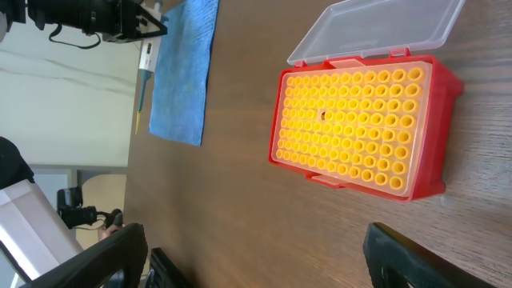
To be level with the box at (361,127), the gripper must still advance 87mm.
The left-right offset of the box with respect to the end effector is 69mm right.
Looking through the wrist camera, the vertical separation between the gripper's forward line and the box is 2mm up.
